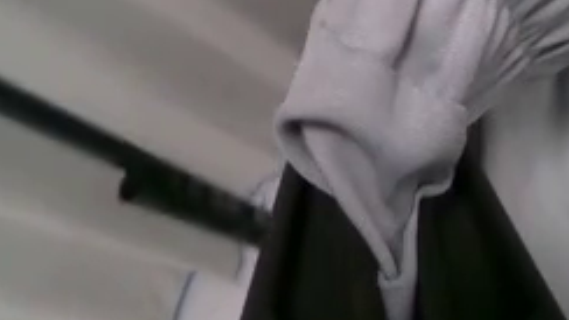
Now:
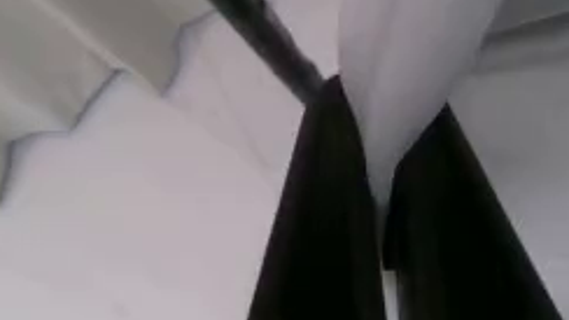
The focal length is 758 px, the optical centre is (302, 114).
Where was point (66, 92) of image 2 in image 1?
[153, 310]
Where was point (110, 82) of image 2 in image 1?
[189, 287]
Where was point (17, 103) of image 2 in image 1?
out of view
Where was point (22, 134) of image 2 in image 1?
out of view
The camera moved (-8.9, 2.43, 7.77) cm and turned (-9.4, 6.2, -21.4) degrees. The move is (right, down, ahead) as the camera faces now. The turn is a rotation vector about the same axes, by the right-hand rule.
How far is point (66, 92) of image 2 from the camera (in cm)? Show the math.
Same point in image 1: (153, 310)
Lens distortion: small
Without the rotation = (153, 310) rotated by (9.4, -6.2, 21.4) degrees = (32, 105)
Disparity in x = 32 - 66 = -34 px
Pixels from centre = 32 - 302 = -270 px
Depth = (focal length * move right - pixels from centre * move ahead) / disparity = (758 * (-8.9) - (-270) * 7.77) / (-34) = (-6746.2 - (-2097.9)) / (-34) = -4648.3 / (-34) = 136.7 cm
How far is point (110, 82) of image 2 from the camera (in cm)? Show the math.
Same point in image 1: (189, 287)
Lens distortion: small
Without the rotation = (189, 287) rotated by (9.4, -6.2, 21.4) degrees = (75, 97)
Disparity in x = 75 - 110 = -35 px
Pixels from centre = 75 - 302 = -227 px
Depth = (focal length * move right - pixels from centre * move ahead) / disparity = (758 * (-8.9) - (-227) * 7.77) / (-35) = (-6746.2 - (-1763.79)) / (-35) = -4982.41 / (-35) = 142.4 cm
